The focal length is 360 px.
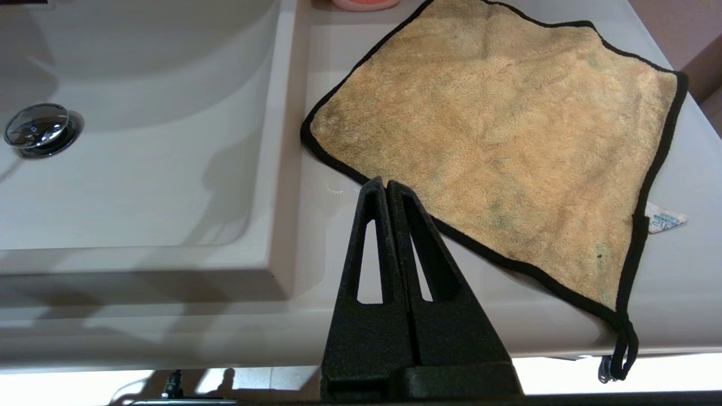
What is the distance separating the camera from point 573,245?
0.880 feet

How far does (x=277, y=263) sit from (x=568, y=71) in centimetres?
32.8

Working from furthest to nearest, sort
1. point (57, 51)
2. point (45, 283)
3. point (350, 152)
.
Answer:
point (57, 51) → point (350, 152) → point (45, 283)

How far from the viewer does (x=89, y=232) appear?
323 millimetres

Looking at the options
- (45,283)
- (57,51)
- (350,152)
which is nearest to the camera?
(45,283)

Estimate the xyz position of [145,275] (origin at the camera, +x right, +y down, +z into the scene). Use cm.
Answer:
(-13.5, 4.4, 22.5)

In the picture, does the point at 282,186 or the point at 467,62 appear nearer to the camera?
the point at 282,186

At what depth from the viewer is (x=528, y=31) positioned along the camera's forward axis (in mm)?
386

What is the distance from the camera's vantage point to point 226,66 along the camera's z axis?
1.273 ft

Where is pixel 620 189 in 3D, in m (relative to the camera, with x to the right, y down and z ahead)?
(0.207, -0.012, 0.290)

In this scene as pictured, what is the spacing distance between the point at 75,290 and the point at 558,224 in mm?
347

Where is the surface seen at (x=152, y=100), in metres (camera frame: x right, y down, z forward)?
(-0.236, -0.117, 0.404)

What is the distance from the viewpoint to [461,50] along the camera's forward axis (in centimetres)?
37.3

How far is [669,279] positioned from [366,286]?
8.52 inches

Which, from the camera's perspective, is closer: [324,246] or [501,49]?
[324,246]

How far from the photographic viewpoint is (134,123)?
0.39 meters

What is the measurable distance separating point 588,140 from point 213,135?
34.8 centimetres

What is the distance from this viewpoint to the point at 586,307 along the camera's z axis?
24.4 cm

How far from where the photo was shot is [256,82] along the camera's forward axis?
35.5 centimetres

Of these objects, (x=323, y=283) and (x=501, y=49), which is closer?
(x=323, y=283)

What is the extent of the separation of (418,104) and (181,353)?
281mm

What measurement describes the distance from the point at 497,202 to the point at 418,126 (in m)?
0.10

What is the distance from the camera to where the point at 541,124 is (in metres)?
0.33
